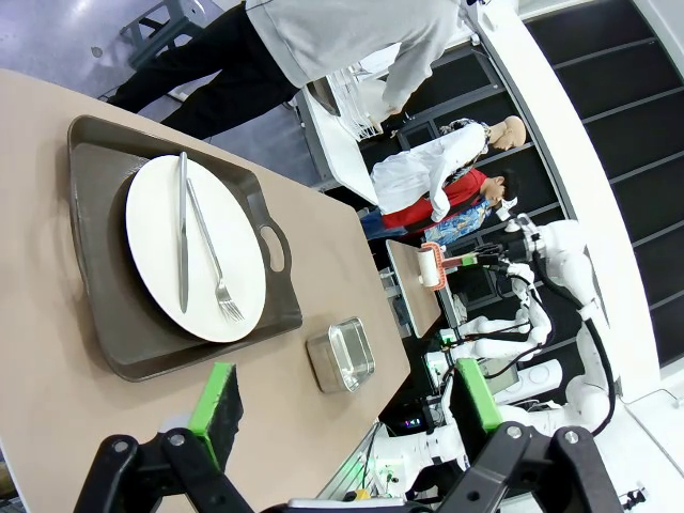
Range to the surface at (220, 353)?

0.44 metres

is the surface at (480, 148) nearer to camera compared to the surface at (584, 180)
True or false?

true

Would the surface at (253, 90) be farther from the viewpoint than the surface at (311, 278)? True or false?

true

